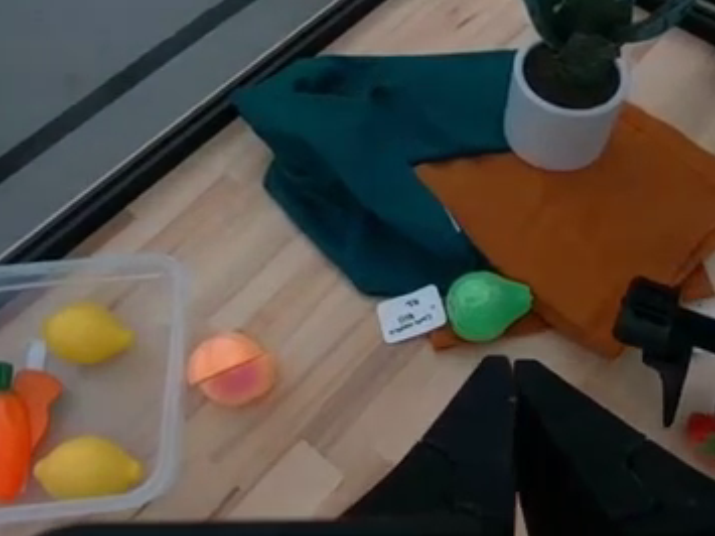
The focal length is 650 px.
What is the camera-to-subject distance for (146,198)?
588 mm

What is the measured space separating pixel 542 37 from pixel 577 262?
0.560ft

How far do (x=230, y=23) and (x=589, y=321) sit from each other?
181.8 cm

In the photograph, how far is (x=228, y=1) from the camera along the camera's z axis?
207.2 cm

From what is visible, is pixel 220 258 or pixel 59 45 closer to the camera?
pixel 220 258

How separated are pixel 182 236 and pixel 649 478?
53.3 cm

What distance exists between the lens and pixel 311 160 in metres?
0.526

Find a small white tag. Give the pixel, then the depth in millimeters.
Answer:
[411, 315], 501 millimeters

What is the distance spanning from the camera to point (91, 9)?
210.0 centimetres

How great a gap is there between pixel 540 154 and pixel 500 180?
0.041 m

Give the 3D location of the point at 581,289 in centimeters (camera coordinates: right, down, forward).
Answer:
(17.0, 1.6, 47.8)

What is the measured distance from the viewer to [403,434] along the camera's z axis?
462 mm

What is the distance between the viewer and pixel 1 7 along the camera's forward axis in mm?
2133

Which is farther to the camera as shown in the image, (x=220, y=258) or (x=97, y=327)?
(x=220, y=258)

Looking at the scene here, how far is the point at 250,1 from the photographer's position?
206.0 cm

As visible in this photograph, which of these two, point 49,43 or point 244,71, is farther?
point 49,43

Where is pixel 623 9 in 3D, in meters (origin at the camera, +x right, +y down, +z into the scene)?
(0.165, -0.162, 0.388)

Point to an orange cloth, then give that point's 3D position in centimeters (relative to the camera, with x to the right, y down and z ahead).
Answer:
(599, 214), at (20.3, -4.5, 52.5)

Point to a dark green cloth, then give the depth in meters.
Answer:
(349, 142), 0.529 meters

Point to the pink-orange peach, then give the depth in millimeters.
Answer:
(234, 369), 454 millimeters

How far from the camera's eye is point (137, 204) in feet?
1.921

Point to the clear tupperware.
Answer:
(23, 406)
